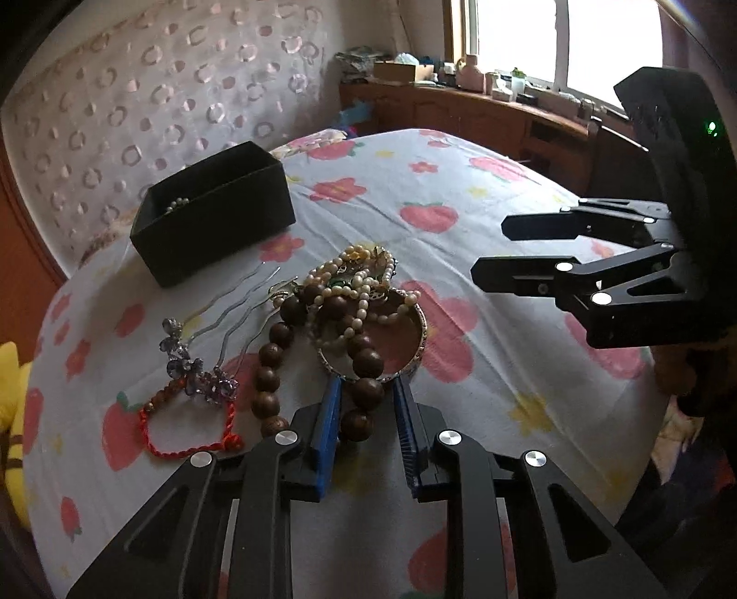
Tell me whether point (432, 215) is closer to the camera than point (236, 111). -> Yes
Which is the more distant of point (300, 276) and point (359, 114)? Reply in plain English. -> Of point (300, 276) and point (359, 114), the one with the larger depth is point (359, 114).
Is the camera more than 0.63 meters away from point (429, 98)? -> Yes
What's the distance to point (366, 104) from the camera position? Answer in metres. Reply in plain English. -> Point (366, 104) has a depth from the camera of 1.51 meters.
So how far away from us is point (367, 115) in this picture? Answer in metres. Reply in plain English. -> The camera depth at point (367, 115) is 1.55 meters.
